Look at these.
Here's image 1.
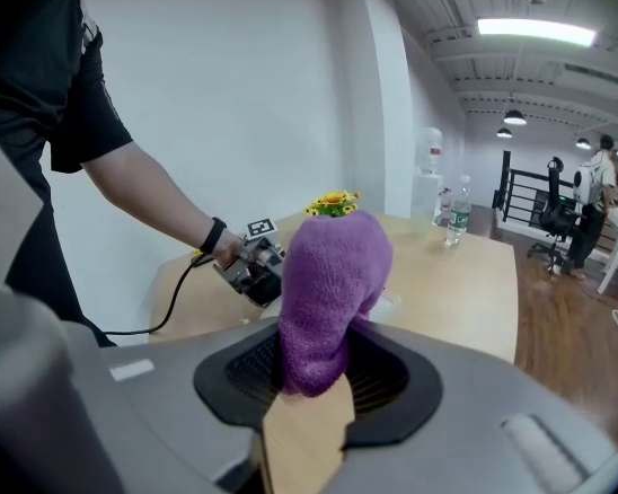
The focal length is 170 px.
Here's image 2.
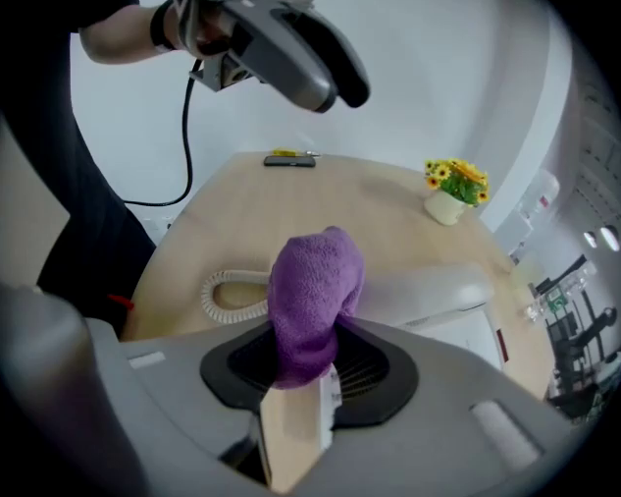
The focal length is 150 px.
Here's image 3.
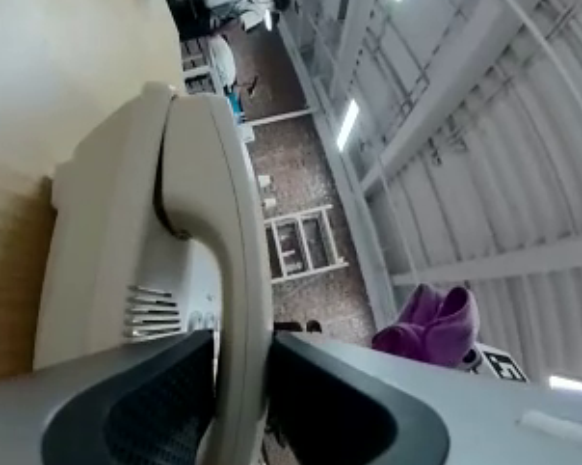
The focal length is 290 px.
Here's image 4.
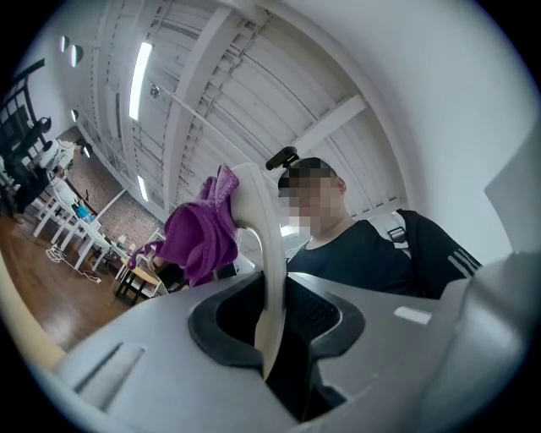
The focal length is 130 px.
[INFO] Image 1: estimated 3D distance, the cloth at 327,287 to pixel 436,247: 57.5 cm.
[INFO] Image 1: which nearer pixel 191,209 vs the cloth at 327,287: The cloth at 327,287.
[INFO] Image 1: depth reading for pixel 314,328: 8.8 cm.
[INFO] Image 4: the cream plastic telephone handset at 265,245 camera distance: 10.0 cm.
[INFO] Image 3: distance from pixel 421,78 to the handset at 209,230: 366.3 cm.
